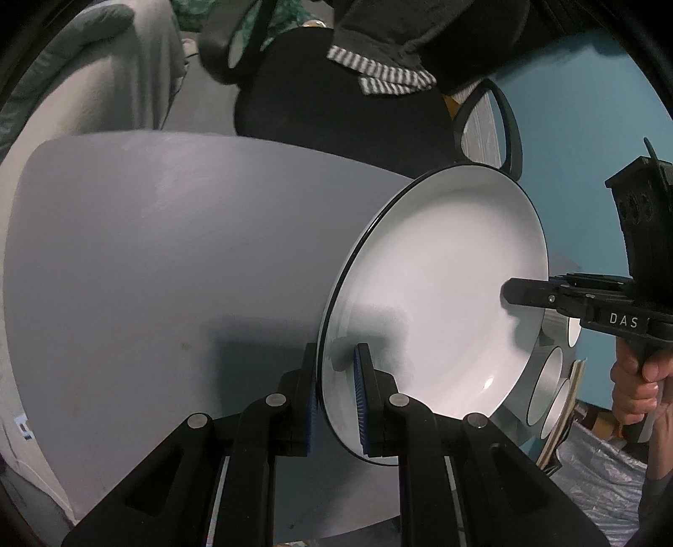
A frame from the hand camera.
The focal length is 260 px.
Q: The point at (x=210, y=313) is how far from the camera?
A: 0.142 m
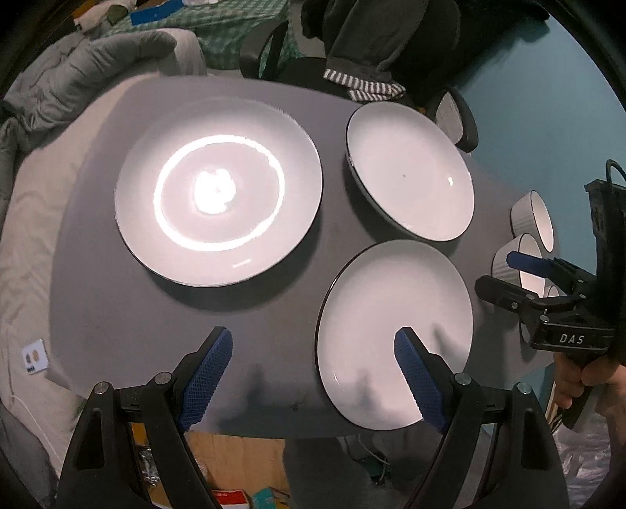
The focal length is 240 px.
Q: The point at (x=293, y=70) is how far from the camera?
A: 0.500 m
